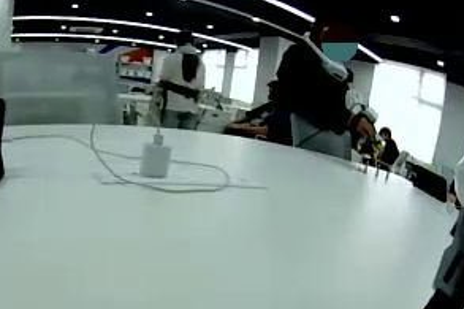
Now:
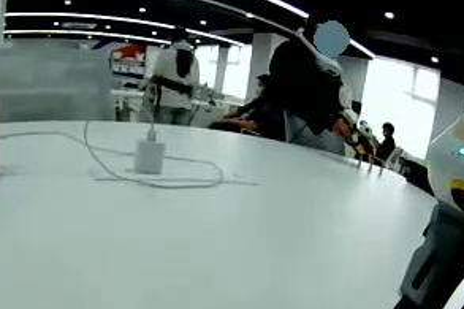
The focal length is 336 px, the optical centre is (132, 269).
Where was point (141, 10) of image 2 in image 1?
[148, 14]
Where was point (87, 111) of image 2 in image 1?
[94, 115]
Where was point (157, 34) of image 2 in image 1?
[164, 38]
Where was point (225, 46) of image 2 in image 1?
[232, 51]
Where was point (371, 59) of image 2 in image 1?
[377, 63]
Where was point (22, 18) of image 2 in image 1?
[30, 21]
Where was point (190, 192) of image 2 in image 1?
[197, 196]
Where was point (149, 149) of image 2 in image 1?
[155, 153]
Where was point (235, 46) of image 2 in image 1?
[242, 51]
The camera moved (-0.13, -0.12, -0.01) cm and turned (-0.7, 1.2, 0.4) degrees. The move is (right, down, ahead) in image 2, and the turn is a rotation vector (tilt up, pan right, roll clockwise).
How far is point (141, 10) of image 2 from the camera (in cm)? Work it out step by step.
In image 1: (148, 14)
Lens distortion: too large to triangulate
Estimated depth ≈ 481.9 cm
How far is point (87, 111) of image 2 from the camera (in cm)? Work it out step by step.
In image 1: (94, 115)
Lens distortion: too large to triangulate
Estimated depth ≈ 109.6 cm
